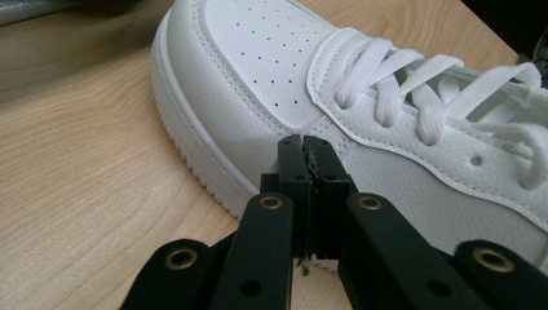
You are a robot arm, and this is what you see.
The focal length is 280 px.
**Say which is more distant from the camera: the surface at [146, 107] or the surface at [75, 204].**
I'd go with the surface at [146, 107].

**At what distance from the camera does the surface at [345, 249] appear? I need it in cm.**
About 7.6 centimetres.

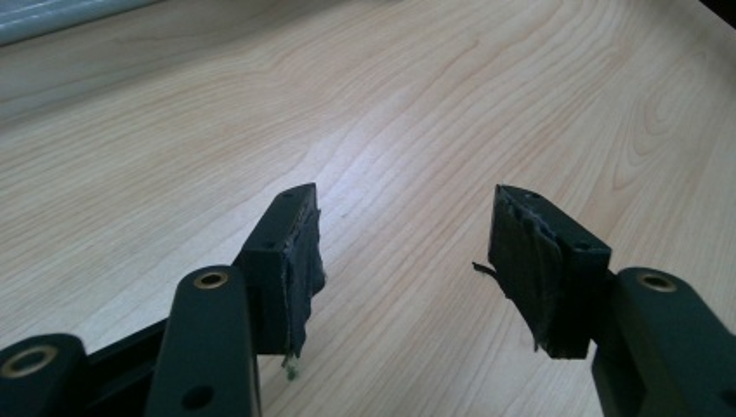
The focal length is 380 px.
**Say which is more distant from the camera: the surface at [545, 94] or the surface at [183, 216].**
I'd go with the surface at [545, 94].

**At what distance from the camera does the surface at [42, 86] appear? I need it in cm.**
About 15.2 centimetres.

